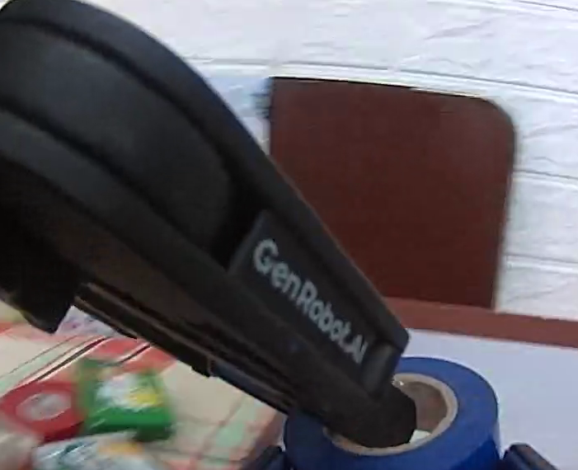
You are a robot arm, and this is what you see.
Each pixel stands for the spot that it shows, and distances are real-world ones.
Could you work out the distance between the spot at <171, 7> and the spot at <490, 2>? No need to be exact. Don't use digits.
Answer: twenty-seven centimetres
Could you work out the distance between the spot at <385, 89> and the spot at <552, 439>? No need to be exact. Don't use digits.
Answer: twenty-nine centimetres
Could you work out the distance between the spot at <523, 132> and the spot at <61, 358>? No need to be exact. Don't use digits.
Answer: forty-two centimetres
Camera distance of the spot at <385, 89>? No need to be exact. Don't use digits.
Answer: forty-seven centimetres
camera to the spot at <523, 132> distance pls
No need to be exact. Don't use digits.
Answer: forty-six centimetres
Let me know the depth of the spot at <490, 2>. No need to be exact. Don't use digits.
Answer: forty-five centimetres
What's the distance from my viewpoint to the spot at <429, 185>? No need to be exact. Don't use digits.
Answer: forty-seven centimetres
How much extra depth does the spot at <61, 358> have over the spot at <552, 439>? No need to be exact. Don't use digits.
Answer: seventeen centimetres
